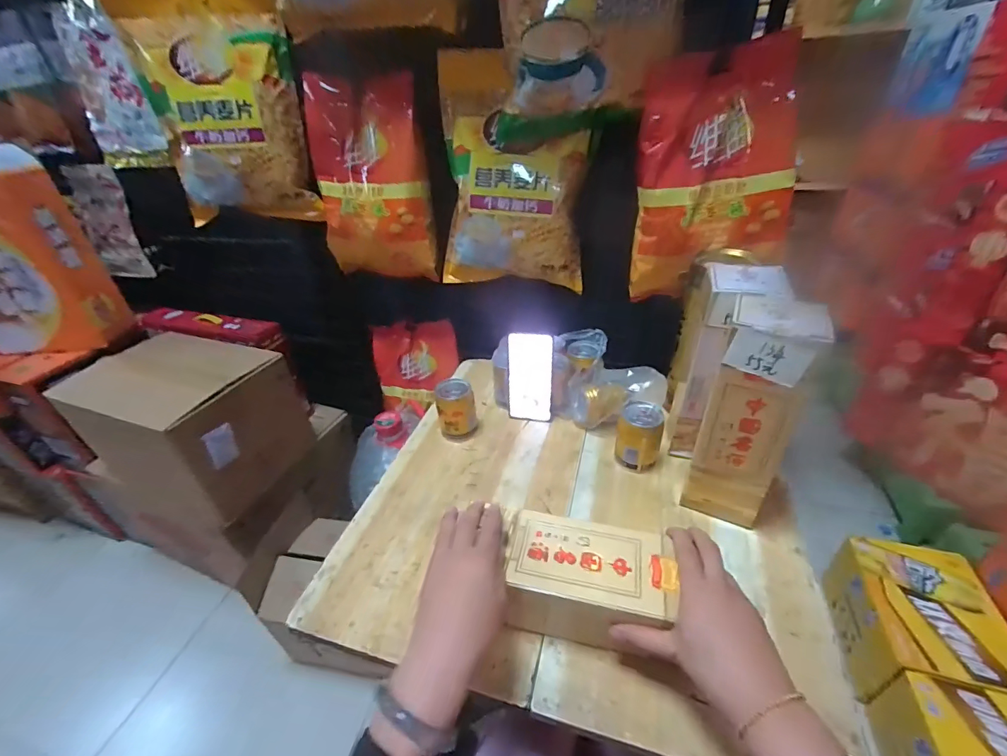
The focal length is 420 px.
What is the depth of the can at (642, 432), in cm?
63.5
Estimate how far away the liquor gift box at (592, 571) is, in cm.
46.0
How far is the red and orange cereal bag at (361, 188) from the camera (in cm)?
80.8
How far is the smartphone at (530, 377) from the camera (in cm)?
72.7
